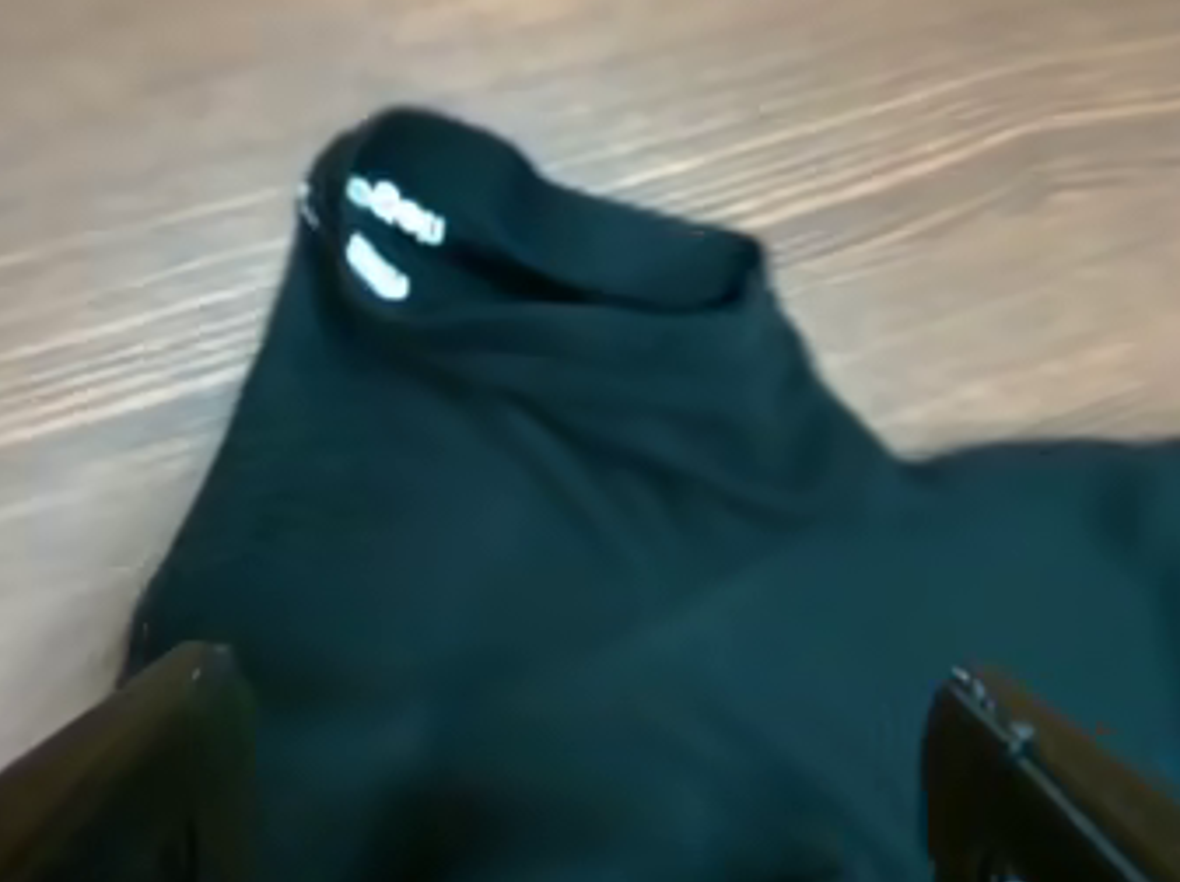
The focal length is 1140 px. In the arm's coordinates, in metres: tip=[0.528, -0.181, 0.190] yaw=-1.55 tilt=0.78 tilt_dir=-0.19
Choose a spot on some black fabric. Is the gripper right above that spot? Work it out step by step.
Black fabric: pixel (597, 596)
Going straight down, the gripper lands at: (429, 673)
Gap right in the picture ≈ 0.040 m
Gap up in the picture ≈ 0.018 m
Picture right, in the arm's axes = (cos(yaw), sin(yaw)) = (cos(-1.55), sin(-1.55)) = (0.021, -1.000)
Picture up, in the arm's axes = (-sin(yaw), cos(yaw)) = (1.000, 0.021)
Move = gap right · picture right + gap up · picture up = 0.040 · (0.021, -1.000) + 0.018 · (1.000, 0.021) = (0.019, -0.040) m
Target = tip + move = (0.528, -0.181) + (0.019, -0.040) = (0.547, -0.221) m
Distance to move = √(0.019² + (-0.040)²) = 0.044 m
Lined up (within 0.02 m)? 0.044 ≥ 0.02, so no
